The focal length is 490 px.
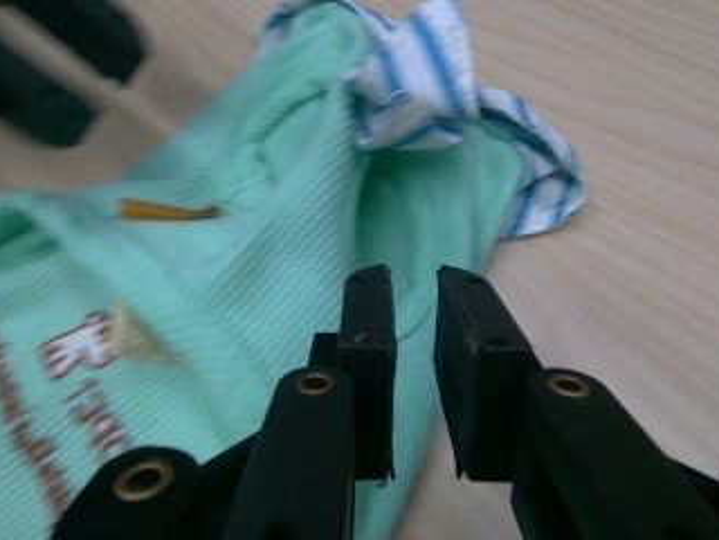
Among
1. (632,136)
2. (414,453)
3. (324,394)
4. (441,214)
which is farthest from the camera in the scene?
(632,136)

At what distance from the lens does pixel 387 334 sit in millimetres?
75

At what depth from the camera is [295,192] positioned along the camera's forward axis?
124mm

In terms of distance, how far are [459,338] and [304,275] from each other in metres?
0.05

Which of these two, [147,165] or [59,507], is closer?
[59,507]

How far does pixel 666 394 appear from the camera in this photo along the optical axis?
14.1 cm

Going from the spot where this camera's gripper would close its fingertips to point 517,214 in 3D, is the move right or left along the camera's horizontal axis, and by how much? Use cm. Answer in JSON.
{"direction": "right", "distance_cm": 4.5}

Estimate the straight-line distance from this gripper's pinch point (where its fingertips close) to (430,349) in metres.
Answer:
0.03

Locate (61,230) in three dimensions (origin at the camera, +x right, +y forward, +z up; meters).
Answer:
(-0.093, 0.153, 0.012)

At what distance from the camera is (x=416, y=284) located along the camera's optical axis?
147mm

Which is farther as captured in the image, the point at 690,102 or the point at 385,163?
the point at 690,102

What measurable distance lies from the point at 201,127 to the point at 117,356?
3.64 inches

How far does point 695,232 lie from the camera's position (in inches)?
6.51

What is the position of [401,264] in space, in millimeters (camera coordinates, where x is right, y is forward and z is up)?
(13, 150, 2)

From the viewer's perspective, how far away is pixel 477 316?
3.07 inches

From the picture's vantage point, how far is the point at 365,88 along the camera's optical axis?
5.03 inches

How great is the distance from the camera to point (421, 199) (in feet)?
0.50

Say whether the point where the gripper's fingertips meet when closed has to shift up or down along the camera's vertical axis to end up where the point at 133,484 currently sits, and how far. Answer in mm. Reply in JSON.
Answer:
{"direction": "down", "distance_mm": 19}

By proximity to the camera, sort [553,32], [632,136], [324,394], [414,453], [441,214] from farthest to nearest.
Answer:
[553,32] → [632,136] → [441,214] → [414,453] → [324,394]

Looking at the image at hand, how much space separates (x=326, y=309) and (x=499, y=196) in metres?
0.08

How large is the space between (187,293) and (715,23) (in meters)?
0.25

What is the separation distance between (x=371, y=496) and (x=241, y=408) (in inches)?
1.40

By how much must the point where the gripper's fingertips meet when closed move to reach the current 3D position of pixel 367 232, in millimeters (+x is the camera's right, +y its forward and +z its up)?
(-7, 44, 18)

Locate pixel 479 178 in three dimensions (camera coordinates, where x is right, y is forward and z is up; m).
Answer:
(0.041, 0.167, 0.031)

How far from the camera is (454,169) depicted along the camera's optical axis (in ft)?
0.53

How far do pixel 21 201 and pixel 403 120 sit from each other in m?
0.13

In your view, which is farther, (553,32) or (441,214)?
(553,32)
